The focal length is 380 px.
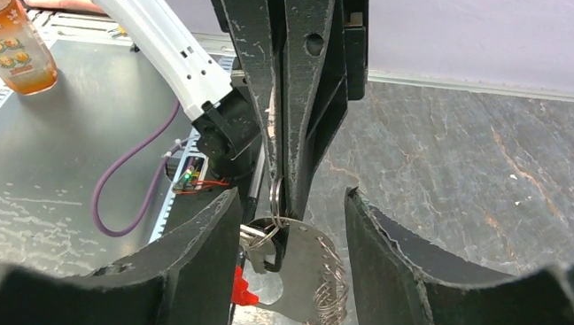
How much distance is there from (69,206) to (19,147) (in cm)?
15.5

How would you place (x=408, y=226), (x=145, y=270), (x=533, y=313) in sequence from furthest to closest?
(x=408, y=226), (x=145, y=270), (x=533, y=313)

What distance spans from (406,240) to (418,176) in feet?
1.69

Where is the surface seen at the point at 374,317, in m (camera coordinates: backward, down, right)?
(-0.090, 0.036, 0.021)

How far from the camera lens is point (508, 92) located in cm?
68.5

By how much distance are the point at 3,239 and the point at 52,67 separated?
1.017 feet

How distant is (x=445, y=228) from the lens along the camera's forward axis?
0.53m

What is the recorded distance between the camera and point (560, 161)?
59.4 cm

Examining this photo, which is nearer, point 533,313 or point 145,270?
point 533,313

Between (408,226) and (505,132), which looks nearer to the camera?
(408,226)

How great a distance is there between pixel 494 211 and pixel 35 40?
0.76 meters

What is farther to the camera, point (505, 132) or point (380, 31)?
point (380, 31)

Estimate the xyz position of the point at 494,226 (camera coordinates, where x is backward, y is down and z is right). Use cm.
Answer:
(-52.9, 8.9, 29.2)

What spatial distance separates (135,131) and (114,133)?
34 mm

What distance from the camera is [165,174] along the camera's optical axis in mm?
577

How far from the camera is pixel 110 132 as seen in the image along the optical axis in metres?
0.62

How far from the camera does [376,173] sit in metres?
0.58

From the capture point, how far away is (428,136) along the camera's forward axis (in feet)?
2.04

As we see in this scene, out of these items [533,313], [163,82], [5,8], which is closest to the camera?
[533,313]

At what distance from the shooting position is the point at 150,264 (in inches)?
3.05

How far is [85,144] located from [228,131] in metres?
0.29

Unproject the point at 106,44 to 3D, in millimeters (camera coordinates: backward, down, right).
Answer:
(-753, -232, -354)

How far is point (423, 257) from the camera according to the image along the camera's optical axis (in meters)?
0.08
